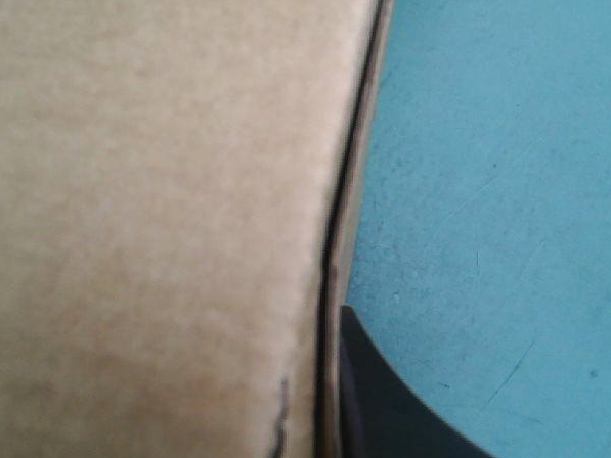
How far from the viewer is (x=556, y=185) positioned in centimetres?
27.9

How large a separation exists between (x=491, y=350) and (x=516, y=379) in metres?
0.018

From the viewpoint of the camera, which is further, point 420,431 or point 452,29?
point 452,29

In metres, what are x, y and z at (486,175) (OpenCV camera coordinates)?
(0.101, -0.030, 0.281)

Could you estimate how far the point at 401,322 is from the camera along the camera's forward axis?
0.867 ft

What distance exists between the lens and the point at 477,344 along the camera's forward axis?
26.1cm

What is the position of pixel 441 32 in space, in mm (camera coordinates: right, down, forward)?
(82, -119, 302)

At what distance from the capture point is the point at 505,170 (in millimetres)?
282

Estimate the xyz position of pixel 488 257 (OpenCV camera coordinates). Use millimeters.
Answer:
(98, 15, 271)

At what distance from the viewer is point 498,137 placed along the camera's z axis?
0.286 m

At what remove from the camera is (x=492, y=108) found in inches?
11.42

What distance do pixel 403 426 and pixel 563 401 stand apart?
220mm

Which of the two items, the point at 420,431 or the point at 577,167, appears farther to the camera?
the point at 577,167

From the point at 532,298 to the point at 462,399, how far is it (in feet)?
0.210

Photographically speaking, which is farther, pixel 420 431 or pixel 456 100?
pixel 456 100

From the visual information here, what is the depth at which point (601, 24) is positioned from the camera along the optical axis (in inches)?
11.79

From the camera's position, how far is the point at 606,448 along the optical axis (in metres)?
0.249

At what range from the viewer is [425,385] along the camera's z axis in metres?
0.257

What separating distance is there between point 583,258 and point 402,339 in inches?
4.17

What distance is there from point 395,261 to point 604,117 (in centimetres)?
14.7
